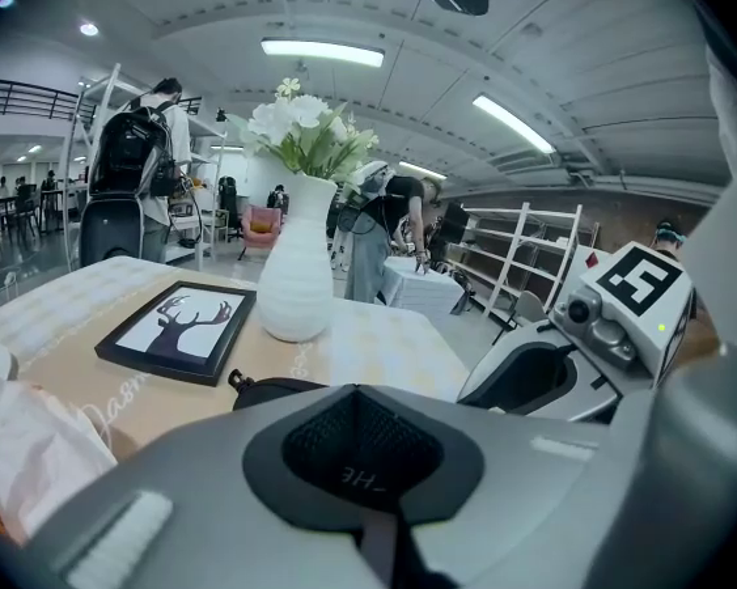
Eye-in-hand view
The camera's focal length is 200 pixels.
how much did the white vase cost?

can't tell from a photo

quick q: the spot at pixel (265, 229) under 20 feet from the cam? Return a boolean.

True

how much deeper in the frame is the spot at pixel (236, 267) than the point @ (375, 338)
(in feet) Answer in a sentence.

With the point @ (375, 338) set to zero depth, the spot at pixel (236, 267) sits at 6.9 feet.

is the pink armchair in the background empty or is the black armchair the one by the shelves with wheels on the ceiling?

no armchair on the ceiling; the pink one is on the floor

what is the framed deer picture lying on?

It's lying on the table with the checked cloth.

Which object has the greater depth, the spot at pixel (186, 223) or the spot at pixel (461, 323)? Answer in a sentence.

Of the spot at pixel (186, 223) and the spot at pixel (461, 323), the one farther from the camera is the spot at pixel (461, 323).

